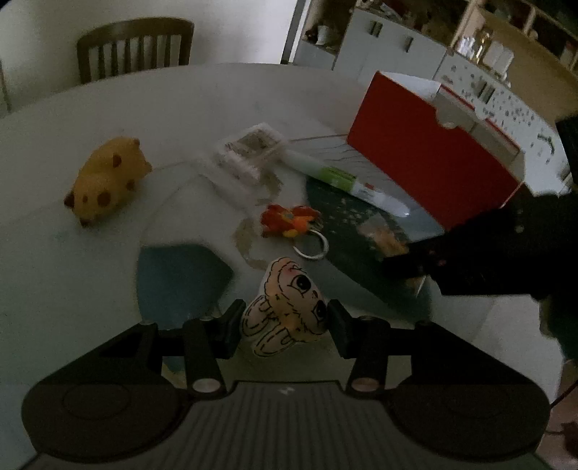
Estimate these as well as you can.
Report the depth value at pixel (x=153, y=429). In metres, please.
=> ~0.041 metres.
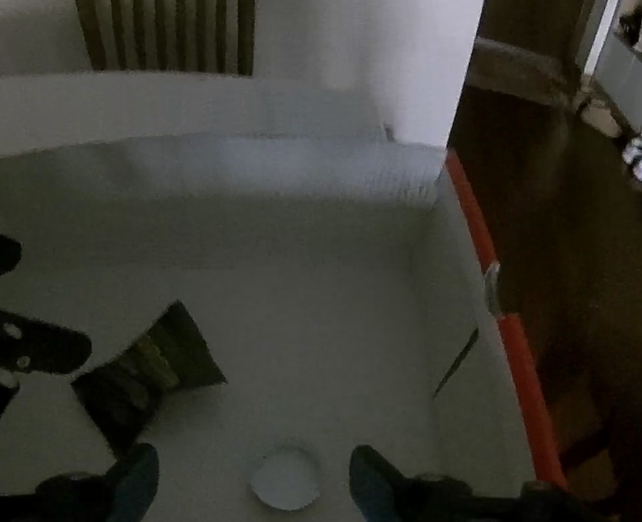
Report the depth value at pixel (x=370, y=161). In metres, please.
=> ~0.279 metres.
